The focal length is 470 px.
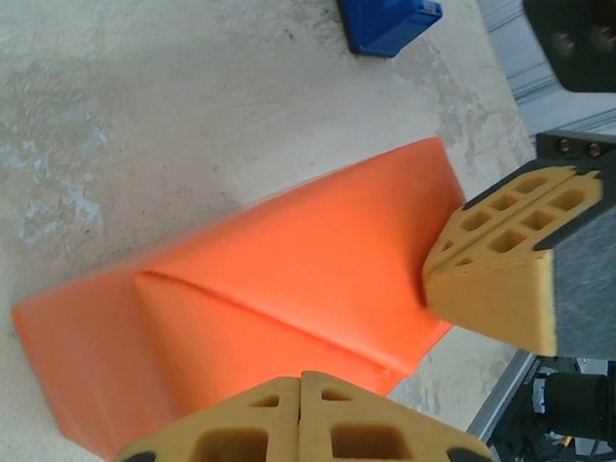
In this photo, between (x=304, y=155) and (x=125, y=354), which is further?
(x=304, y=155)

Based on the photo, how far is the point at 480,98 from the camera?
1.844ft

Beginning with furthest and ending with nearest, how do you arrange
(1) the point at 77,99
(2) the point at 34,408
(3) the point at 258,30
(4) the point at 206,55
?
(3) the point at 258,30 > (4) the point at 206,55 > (1) the point at 77,99 > (2) the point at 34,408

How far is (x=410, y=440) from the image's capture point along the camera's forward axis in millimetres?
67

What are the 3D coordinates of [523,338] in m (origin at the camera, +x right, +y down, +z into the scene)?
(0.066, 0.033, 0.145)

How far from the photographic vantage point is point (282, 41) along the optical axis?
1.191 ft

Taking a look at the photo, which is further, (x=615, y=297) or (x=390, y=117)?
(x=390, y=117)

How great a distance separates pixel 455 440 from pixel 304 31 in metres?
0.371

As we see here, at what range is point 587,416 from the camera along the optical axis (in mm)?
451

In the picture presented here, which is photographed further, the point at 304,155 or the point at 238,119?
the point at 304,155

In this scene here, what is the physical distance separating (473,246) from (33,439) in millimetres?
209

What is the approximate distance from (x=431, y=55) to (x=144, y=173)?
0.364m

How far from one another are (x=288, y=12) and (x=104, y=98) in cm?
18.1

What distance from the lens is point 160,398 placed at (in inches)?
4.78

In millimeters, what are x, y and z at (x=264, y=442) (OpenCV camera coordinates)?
(-7, 32, 72)

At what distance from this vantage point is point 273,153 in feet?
1.104

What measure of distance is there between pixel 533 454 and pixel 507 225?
421mm

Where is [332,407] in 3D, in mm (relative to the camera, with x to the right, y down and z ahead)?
(4, 28, 76)

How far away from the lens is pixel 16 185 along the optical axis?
22.5 cm

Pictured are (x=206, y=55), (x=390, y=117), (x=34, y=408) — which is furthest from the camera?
(x=390, y=117)

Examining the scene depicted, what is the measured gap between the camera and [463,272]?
148 mm

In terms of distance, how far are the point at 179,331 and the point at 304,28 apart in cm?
33.4

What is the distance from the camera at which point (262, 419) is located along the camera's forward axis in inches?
2.89
